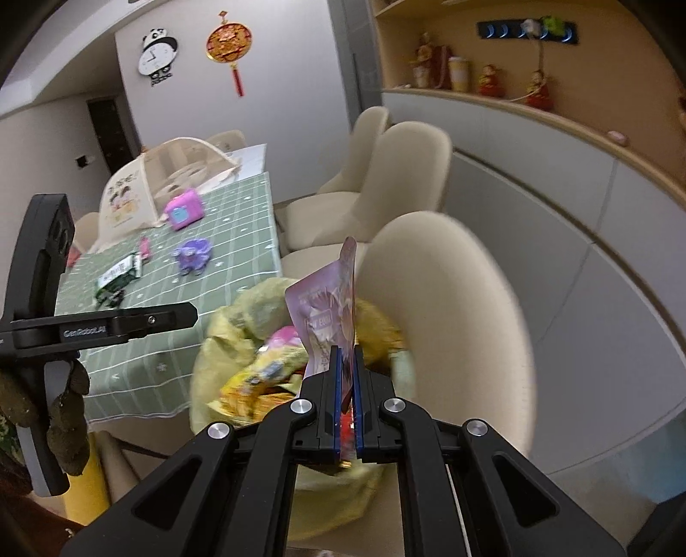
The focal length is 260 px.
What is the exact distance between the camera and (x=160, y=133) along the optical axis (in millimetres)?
1568

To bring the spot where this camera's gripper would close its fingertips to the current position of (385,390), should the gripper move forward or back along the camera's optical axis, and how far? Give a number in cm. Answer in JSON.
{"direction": "back", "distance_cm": 3.9}

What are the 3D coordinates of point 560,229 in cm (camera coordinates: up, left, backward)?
(13.9, -50.8, -45.4)

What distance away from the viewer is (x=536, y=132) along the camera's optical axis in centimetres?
41.4

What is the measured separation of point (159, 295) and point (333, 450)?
48.5cm

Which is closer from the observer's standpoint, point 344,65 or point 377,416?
point 377,416

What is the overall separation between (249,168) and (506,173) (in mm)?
874

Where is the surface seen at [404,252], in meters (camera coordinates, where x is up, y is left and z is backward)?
(0.039, -0.066, -0.278)

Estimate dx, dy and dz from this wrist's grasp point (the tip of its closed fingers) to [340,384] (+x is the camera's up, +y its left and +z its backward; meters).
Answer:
(0.000, 0.002, 0.033)

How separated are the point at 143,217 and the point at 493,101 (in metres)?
1.124

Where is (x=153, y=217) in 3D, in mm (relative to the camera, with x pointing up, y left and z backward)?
(227, 602, -661)

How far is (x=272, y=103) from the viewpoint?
5.611 feet

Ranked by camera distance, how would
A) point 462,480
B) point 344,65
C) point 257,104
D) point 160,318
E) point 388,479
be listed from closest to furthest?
point 462,480, point 160,318, point 388,479, point 344,65, point 257,104

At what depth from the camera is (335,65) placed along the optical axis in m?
1.580

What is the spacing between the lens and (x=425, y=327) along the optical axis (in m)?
0.226

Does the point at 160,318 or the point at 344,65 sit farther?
the point at 344,65

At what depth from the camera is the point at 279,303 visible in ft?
0.968

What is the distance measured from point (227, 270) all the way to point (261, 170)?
559 mm

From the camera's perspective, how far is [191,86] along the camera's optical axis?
139.8 centimetres

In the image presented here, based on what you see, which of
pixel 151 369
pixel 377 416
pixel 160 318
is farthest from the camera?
pixel 151 369

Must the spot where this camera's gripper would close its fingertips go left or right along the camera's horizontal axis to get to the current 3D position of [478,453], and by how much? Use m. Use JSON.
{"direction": "right", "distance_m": 0.036}

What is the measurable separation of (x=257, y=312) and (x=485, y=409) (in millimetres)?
241

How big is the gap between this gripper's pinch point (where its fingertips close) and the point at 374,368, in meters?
0.161

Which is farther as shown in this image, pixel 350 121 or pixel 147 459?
pixel 350 121

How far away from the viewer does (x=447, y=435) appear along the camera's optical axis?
71 mm

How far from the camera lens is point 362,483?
197mm

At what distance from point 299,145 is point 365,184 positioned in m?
1.487
